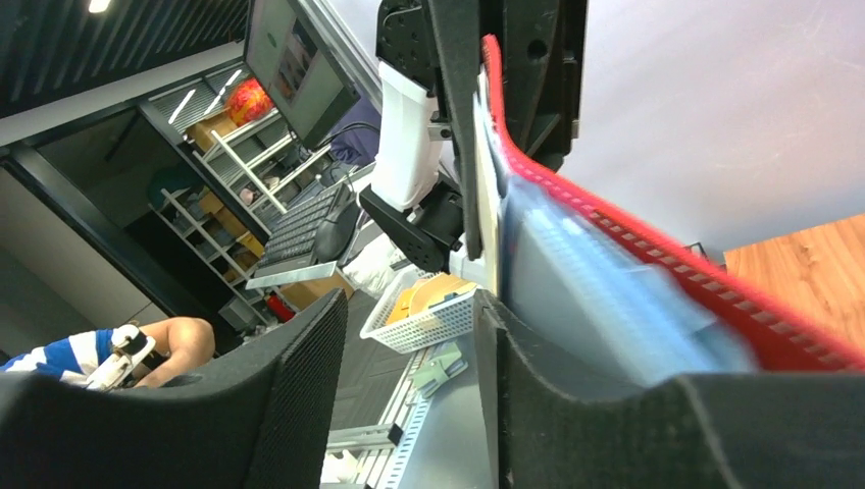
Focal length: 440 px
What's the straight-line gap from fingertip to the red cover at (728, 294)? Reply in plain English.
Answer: The gap between the jaw tips and the red cover at (728, 294) is about 91 millimetres.
